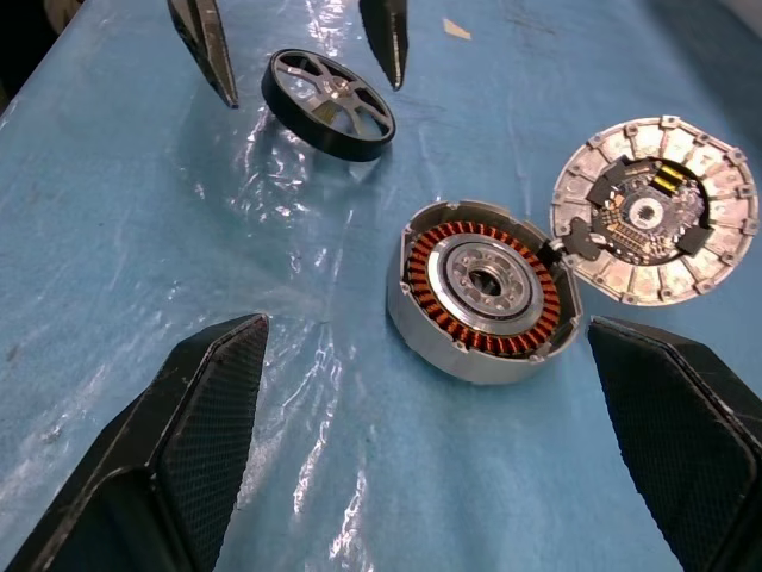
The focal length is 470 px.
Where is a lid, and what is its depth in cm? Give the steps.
Position in the image: (655, 205)
Edges: (565, 165), (741, 257)
Span in pixels = √((741 − 565)² + (257 − 165)²) = 199 px
Physical span ≈ 9.2 cm
Distance = focal length × physical span ÷ span in pixels = 470 × 9.2 ÷ 199 = 21.7 cm
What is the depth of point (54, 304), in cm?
19.2
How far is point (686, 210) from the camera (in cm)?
22.6
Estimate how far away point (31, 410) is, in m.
0.168
